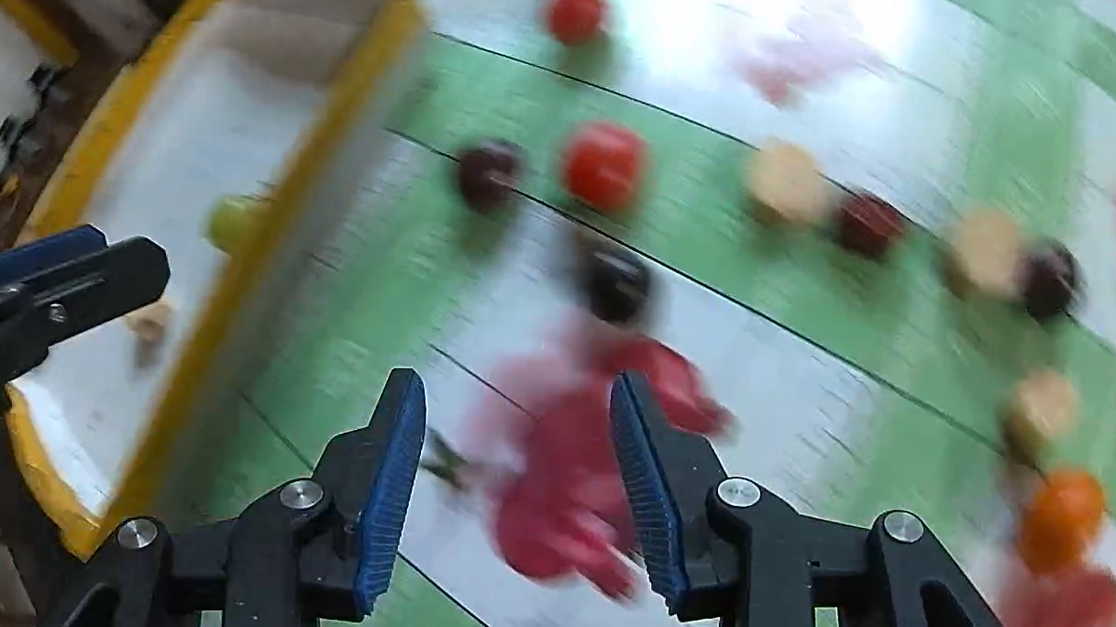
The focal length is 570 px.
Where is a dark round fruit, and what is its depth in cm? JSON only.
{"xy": [491, 173], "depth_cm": 20.7}
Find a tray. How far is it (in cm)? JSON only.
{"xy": [321, 132], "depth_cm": 20.6}
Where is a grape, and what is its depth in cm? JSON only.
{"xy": [231, 219], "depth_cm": 23.0}
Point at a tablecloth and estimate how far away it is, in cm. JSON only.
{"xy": [688, 22], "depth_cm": 23.3}
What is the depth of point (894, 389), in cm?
14.8
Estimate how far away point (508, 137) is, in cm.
23.6
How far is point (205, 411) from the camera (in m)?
0.194
